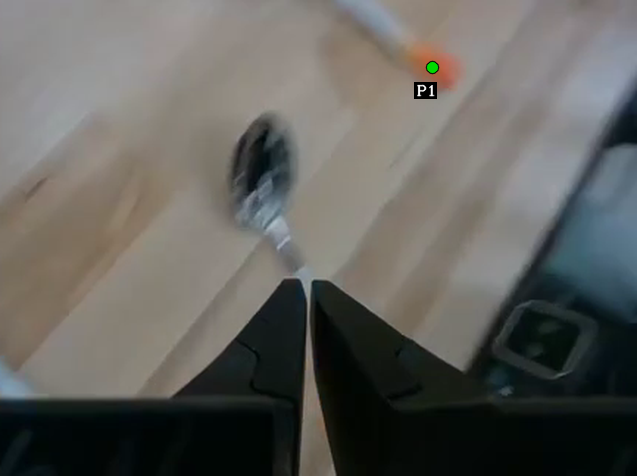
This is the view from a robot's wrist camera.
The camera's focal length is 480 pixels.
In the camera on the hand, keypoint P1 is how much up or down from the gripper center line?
Moving 1.7 inches up aligns it.
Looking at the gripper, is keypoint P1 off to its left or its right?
Right, no doubt.
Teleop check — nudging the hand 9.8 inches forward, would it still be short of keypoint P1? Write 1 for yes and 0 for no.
0
